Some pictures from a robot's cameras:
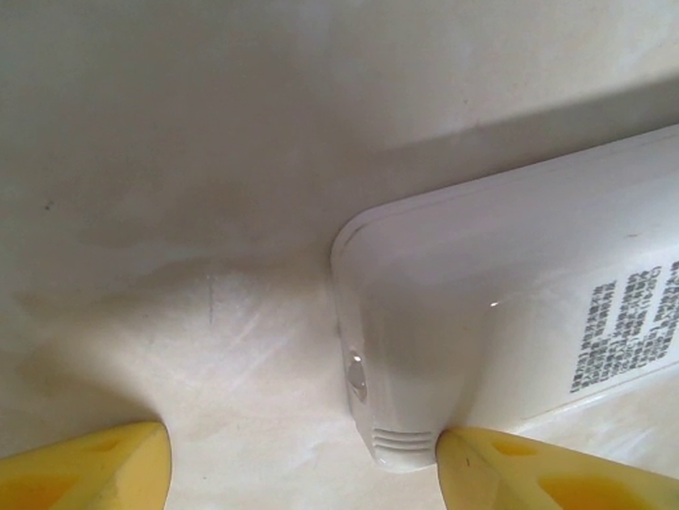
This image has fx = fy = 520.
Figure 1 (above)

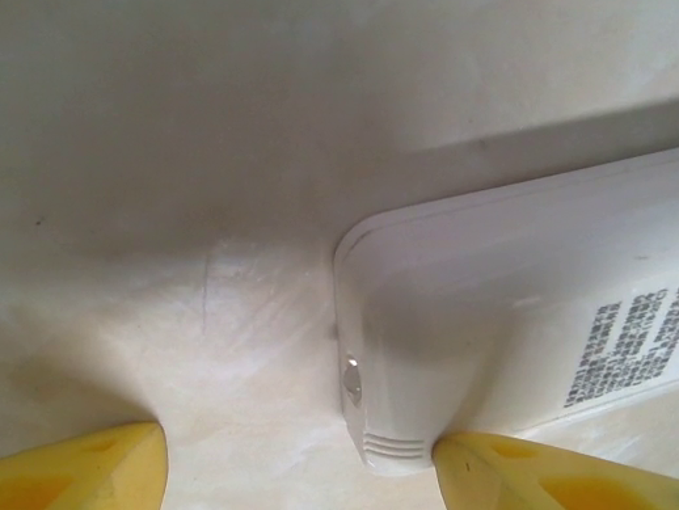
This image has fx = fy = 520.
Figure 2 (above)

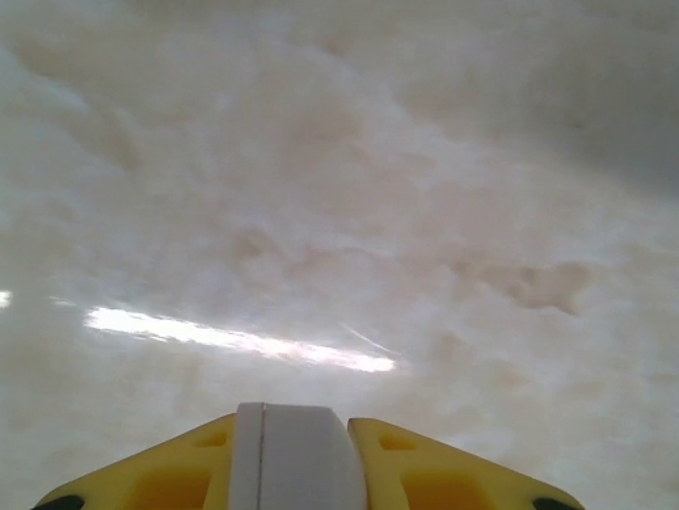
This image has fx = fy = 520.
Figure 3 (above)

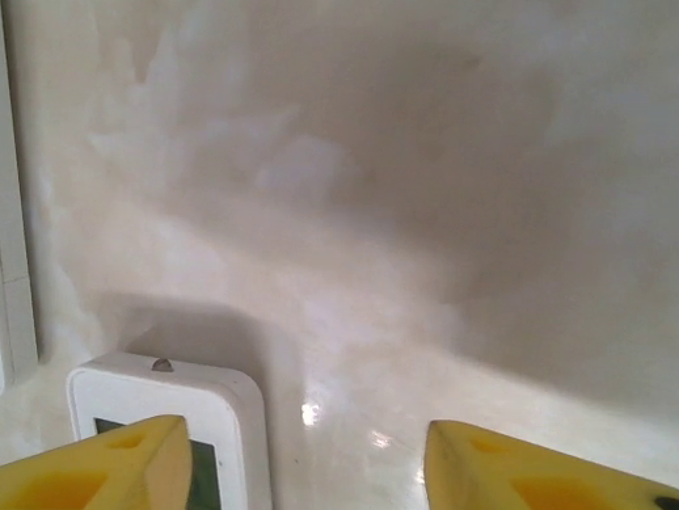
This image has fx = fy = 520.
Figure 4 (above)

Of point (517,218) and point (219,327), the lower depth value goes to point (517,218).
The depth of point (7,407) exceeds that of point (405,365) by 6 cm.
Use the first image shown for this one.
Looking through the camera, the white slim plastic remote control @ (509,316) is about 8 cm away.
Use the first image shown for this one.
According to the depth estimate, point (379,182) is 8 cm from the camera.
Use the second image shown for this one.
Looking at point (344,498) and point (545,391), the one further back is point (344,498).
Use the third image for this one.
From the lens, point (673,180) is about 25 cm away.
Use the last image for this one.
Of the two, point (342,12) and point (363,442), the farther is point (363,442).
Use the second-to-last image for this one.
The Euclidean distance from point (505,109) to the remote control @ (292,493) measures 19 cm.
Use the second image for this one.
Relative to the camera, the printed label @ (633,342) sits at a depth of 9 cm.
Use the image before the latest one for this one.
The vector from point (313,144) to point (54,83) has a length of 9 cm.
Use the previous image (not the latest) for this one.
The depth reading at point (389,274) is 22 cm.
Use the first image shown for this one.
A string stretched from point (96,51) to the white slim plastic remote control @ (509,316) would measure 6 cm.
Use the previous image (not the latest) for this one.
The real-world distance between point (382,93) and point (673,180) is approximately 15 cm.
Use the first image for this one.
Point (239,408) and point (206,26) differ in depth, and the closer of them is point (206,26).
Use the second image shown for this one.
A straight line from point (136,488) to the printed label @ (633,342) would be 8 cm long.
